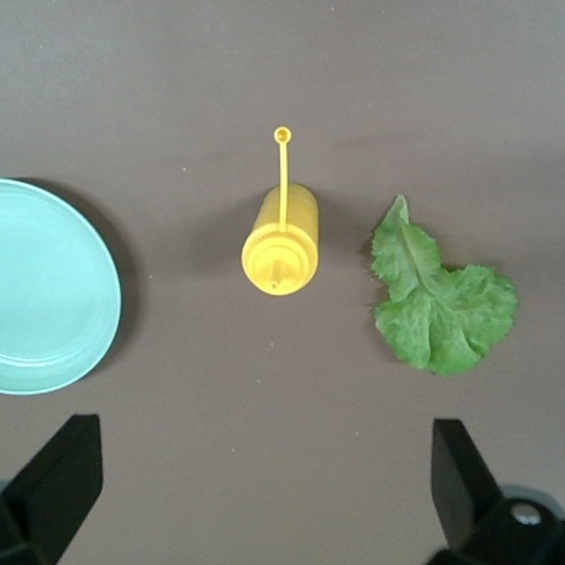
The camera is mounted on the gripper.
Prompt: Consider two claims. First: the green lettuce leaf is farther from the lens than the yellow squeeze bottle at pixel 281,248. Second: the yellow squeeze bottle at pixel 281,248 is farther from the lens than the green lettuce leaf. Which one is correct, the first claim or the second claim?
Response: the first claim

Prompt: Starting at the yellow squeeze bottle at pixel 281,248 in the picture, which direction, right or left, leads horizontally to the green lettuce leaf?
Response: right

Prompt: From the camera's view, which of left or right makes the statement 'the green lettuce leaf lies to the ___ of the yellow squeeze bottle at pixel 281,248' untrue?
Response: left

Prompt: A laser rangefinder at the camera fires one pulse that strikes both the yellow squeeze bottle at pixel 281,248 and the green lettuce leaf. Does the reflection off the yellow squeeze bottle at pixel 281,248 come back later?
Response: no

